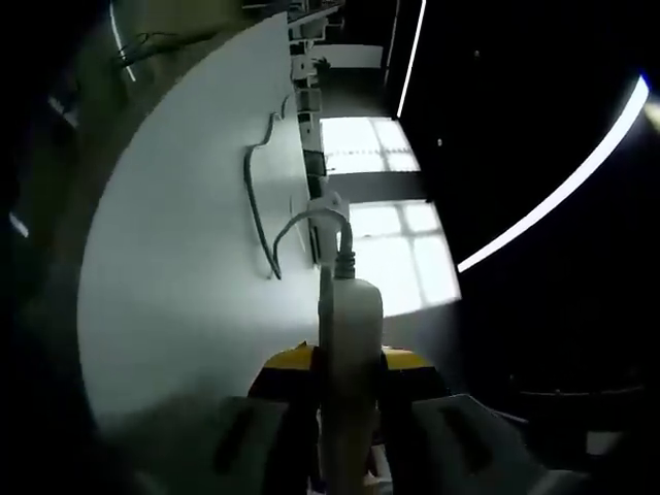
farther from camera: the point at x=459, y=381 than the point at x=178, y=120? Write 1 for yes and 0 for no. 1
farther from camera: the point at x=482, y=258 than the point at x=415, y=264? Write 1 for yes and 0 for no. 0
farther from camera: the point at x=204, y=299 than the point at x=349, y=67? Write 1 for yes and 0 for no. 0
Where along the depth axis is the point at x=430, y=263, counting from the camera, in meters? 3.00 m
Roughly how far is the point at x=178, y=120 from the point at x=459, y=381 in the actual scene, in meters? 3.51 m
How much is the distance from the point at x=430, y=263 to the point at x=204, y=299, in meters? 3.18 m
